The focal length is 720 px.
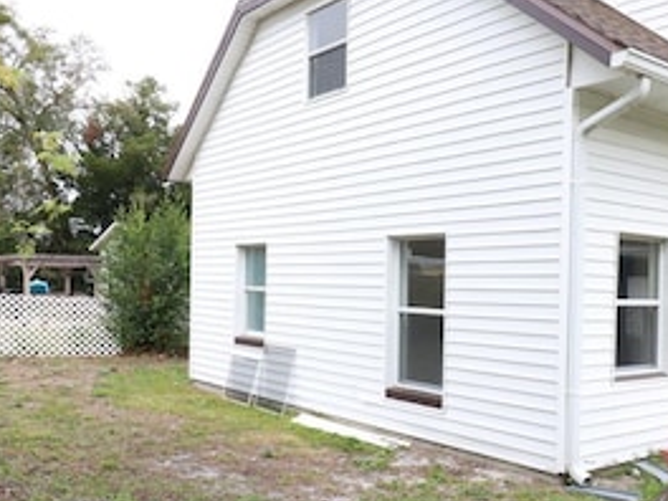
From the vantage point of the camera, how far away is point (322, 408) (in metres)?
8.47

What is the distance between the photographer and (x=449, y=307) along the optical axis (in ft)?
22.5

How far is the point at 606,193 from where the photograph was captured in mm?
5932

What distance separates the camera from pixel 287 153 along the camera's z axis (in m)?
9.53

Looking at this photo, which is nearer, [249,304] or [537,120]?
[537,120]

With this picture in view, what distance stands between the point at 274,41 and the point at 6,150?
44.9ft

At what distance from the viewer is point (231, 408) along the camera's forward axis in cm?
934

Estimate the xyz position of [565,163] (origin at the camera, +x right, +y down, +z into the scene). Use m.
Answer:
(1.91, -0.71, 5.77)

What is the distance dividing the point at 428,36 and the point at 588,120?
2.24m

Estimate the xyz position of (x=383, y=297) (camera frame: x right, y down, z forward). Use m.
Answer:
(0.55, 0.51, 7.60)

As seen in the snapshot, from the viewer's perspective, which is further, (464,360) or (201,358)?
(201,358)

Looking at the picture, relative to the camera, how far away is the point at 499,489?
5435mm

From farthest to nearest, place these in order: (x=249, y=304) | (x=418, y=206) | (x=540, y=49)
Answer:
(x=249, y=304) > (x=418, y=206) > (x=540, y=49)

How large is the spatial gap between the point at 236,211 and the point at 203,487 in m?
5.61

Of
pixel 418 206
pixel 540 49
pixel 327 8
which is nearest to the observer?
pixel 540 49

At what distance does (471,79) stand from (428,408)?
3.18m

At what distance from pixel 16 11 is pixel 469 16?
21.9 m

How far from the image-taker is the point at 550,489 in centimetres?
541

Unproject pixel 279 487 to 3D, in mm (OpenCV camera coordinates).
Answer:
(-409, 1868, 5631)

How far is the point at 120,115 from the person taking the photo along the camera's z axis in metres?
32.3

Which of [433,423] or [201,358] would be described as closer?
[433,423]

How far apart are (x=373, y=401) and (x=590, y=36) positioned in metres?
4.26

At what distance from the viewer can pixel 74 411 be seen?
29.6 ft
